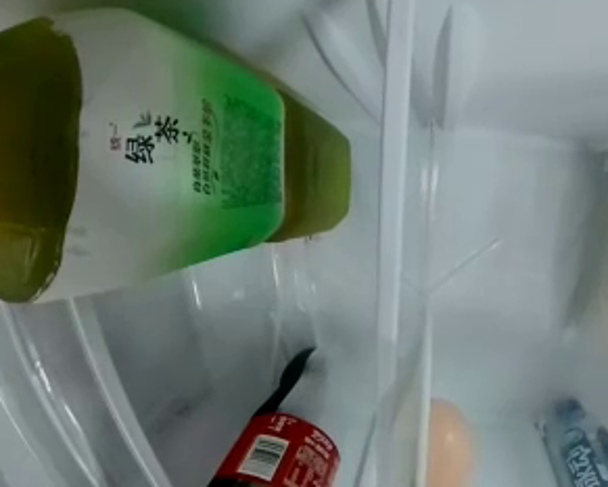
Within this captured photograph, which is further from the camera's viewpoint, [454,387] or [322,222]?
[454,387]

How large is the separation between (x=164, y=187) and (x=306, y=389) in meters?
0.30

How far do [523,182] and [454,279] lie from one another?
0.465ft

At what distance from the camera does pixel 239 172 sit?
5.07 inches

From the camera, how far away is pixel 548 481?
0.723 feet

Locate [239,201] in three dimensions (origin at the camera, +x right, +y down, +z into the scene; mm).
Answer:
(-25, -16, 130)

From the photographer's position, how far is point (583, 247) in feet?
0.91

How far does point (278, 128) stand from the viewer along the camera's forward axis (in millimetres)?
157

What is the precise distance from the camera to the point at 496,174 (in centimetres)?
31.8

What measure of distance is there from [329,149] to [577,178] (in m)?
0.28

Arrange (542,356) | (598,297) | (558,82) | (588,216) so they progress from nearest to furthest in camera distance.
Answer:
1. (558,82)
2. (598,297)
3. (588,216)
4. (542,356)

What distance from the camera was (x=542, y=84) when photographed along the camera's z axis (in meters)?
0.16

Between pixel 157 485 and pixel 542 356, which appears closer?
pixel 157 485

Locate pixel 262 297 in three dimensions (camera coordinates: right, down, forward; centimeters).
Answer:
(-5.6, 6.9, 42.3)

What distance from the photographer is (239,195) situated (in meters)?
0.13

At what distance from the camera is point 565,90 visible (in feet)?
0.52

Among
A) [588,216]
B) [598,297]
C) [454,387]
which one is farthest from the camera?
[454,387]

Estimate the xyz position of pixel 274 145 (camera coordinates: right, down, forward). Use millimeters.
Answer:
(-14, -45, 153)

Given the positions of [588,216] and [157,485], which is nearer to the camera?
[157,485]

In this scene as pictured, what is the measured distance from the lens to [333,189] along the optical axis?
0.25 metres

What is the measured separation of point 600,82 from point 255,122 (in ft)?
0.60

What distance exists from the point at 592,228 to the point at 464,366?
24.7 centimetres
